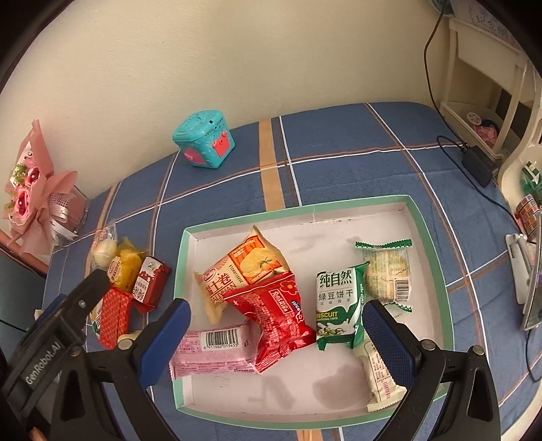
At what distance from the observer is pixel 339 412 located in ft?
0.481

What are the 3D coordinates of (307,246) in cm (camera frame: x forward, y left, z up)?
(23.6, -3.8, -0.8)

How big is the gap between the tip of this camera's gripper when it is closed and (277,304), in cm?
4.2

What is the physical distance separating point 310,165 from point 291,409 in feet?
1.021

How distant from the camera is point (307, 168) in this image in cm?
28.5

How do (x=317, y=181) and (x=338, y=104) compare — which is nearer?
(x=317, y=181)

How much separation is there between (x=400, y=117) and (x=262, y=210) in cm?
34.6

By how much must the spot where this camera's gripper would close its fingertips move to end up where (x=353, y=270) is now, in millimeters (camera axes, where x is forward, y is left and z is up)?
(47, -69, 8)

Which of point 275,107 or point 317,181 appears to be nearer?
point 317,181

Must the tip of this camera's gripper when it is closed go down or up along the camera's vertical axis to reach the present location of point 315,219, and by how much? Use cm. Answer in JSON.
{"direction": "up", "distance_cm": 5.9}

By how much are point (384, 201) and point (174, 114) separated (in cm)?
44.3

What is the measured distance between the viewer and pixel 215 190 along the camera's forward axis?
12.09 inches

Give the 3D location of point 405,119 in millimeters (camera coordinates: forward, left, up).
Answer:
(307, -262, 239)

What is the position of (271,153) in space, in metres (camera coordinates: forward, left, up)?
(0.318, 0.006, 0.138)

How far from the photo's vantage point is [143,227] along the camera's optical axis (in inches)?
12.39

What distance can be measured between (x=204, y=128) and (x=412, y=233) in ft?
1.061

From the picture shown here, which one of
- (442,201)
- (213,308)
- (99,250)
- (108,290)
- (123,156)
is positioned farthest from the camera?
(123,156)

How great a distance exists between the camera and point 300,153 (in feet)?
0.993

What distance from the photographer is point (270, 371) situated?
182mm

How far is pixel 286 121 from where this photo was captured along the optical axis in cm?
36.1

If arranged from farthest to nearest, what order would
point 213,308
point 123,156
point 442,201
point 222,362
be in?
point 123,156, point 442,201, point 213,308, point 222,362

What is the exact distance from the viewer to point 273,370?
0.598 ft

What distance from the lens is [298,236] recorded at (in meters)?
0.243

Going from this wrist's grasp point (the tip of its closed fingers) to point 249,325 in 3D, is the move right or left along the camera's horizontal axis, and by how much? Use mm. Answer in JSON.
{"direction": "left", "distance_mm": 26}

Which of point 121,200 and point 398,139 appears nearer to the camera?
point 398,139

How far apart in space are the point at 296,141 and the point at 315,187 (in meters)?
0.109

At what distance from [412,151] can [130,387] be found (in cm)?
40.4
